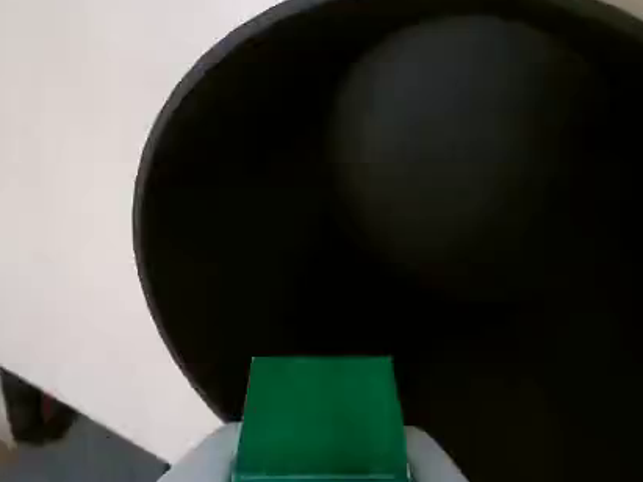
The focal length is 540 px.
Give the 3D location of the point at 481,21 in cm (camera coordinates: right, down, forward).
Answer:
(5.0, -7.0, 18.4)

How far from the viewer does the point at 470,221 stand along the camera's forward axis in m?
0.214

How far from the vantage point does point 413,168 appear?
0.692ft

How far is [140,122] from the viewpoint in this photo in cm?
23.5

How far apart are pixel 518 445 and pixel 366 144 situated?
11.3 centimetres

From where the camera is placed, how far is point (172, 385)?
314mm

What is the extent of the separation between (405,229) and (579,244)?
0.194ft

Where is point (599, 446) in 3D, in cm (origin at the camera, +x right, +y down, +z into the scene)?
(7.1, 5.3, 15.1)

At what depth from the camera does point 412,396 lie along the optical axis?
183mm

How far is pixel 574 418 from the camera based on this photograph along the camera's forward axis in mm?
162

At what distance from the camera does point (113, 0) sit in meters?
0.213

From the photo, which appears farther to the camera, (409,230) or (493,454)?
(409,230)

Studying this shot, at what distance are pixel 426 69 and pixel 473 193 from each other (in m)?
0.048

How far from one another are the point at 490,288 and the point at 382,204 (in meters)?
0.054

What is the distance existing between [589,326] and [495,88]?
3.26 inches

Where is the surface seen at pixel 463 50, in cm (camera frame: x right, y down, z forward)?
(4.6, -6.3, 18.9)

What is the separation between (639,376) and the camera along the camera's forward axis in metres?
0.159

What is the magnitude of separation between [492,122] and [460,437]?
0.105 m

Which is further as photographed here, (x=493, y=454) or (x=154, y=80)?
(x=154, y=80)

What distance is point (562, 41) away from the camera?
18.0cm
